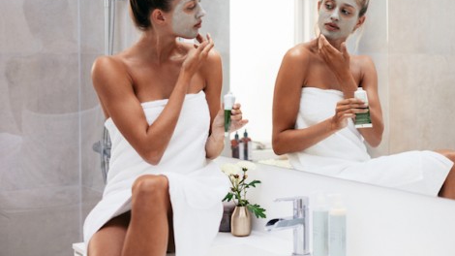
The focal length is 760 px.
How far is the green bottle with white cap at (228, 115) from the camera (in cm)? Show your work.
Endpoints: (229, 92), (229, 131)
Real size ≈ 11.9 cm
Apparent size = 131 − 92 = 39 px
Depth = focal length × real size ÷ apparent size = 760 × 11.9 ÷ 39 = 231.9 cm
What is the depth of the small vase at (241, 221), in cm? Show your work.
Endpoints: (241, 206), (241, 237)
Real size ≈ 9.6 cm
Apparent size = 237 − 206 = 31 px
Depth = focal length × real size ÷ apparent size = 760 × 9.6 ÷ 31 = 235.4 cm
